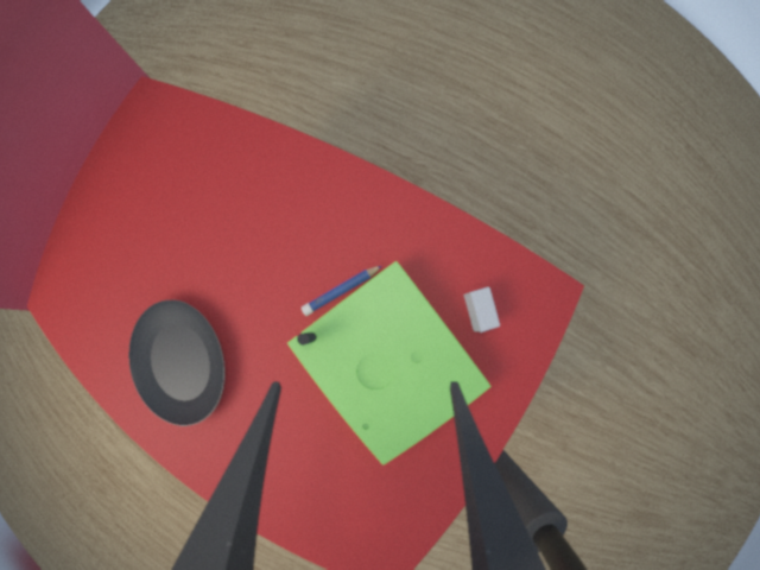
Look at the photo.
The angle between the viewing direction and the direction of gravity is 6 deg.
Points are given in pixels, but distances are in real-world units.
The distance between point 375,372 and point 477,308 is 15cm.
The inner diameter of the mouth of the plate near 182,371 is 19cm.
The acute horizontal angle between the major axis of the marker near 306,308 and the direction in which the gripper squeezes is 30 deg.
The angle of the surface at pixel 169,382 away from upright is 90 deg.
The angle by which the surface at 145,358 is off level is 24 deg.
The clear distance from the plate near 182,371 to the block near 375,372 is 11cm.
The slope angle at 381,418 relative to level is 0 deg.
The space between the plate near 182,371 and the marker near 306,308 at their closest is 13cm.
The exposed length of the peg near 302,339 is 4cm.
